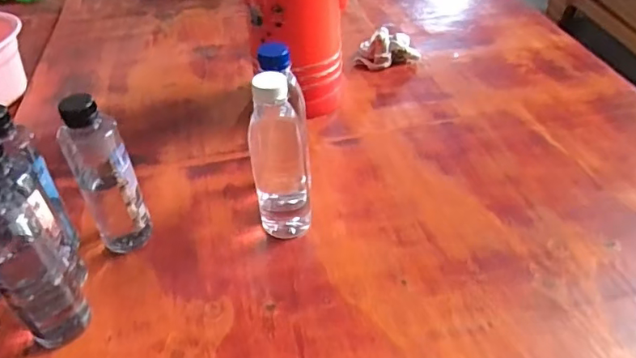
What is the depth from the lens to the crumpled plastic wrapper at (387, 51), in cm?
85.9
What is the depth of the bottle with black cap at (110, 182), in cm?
53.9
